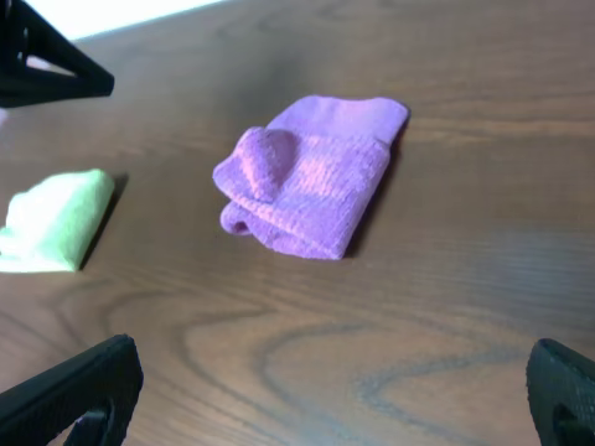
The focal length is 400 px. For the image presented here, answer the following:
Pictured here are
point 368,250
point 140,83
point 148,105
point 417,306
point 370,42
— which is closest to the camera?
point 417,306

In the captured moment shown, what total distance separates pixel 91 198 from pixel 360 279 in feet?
1.190

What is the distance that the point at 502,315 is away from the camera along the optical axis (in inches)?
10.49

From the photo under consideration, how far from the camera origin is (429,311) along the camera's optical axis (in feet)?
0.951

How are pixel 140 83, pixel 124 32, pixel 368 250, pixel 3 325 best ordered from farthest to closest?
pixel 124 32 → pixel 140 83 → pixel 3 325 → pixel 368 250

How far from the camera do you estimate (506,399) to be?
0.241 m

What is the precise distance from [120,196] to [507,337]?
48.4 centimetres

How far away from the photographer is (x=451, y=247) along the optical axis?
30.7 cm

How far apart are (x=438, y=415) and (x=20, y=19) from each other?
392 mm

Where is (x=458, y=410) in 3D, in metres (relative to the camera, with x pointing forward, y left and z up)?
(0.251, -0.104, -0.121)

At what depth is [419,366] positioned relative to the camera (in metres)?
0.275

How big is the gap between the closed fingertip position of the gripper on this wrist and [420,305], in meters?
0.220

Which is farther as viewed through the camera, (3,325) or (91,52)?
(91,52)

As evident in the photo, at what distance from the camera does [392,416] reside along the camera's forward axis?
26.7 cm

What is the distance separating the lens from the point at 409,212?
339 mm

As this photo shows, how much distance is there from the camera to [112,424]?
3.47 inches

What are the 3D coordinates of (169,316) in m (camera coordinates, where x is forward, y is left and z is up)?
(0.402, 0.124, -0.091)

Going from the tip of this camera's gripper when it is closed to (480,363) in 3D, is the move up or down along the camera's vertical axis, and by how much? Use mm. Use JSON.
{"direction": "down", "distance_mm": 59}

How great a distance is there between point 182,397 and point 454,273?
0.811ft

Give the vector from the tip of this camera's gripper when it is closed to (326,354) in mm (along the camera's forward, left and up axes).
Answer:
(215, -16, -68)

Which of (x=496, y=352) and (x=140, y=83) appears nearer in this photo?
(x=496, y=352)

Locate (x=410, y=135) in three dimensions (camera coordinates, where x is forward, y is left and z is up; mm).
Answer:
(381, -110, 85)

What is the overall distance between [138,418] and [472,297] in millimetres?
298

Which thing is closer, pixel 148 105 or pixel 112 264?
pixel 112 264

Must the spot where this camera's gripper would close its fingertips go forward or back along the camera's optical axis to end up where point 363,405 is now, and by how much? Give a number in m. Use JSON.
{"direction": "forward", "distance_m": 0.184}

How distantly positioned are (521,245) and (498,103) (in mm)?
148

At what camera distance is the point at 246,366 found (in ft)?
1.104
